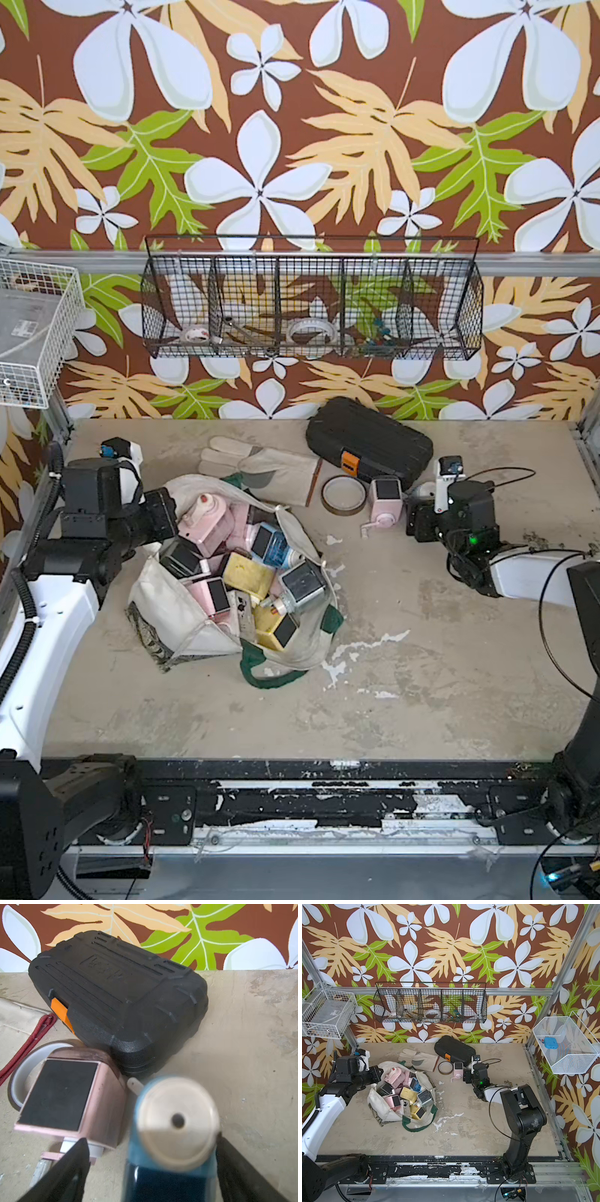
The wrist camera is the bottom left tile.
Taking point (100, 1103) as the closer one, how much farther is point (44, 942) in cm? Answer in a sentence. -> The range offset of point (44, 942) beyond point (100, 1103) is 21.0 centimetres.
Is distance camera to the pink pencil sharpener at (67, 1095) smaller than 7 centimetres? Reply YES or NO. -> NO
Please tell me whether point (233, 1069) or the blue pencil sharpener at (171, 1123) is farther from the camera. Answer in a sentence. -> Comparing how far point (233, 1069) and the blue pencil sharpener at (171, 1123) are from the camera, the farther is point (233, 1069).
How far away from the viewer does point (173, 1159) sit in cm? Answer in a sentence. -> The estimated depth of point (173, 1159) from the camera is 8.7 centimetres.
